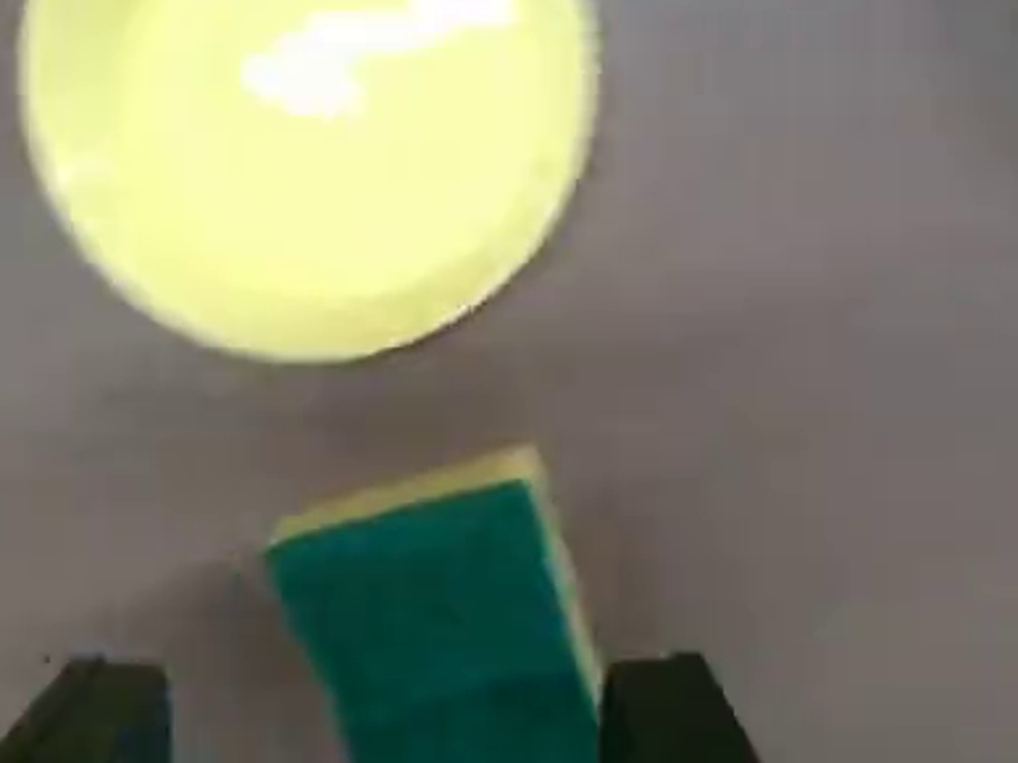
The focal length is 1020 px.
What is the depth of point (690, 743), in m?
0.113
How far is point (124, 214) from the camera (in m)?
0.234
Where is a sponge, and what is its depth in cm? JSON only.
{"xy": [430, 590], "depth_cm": 24.5}
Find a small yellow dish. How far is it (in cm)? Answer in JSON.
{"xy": [306, 51], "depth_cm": 25.0}
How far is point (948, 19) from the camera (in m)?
0.249
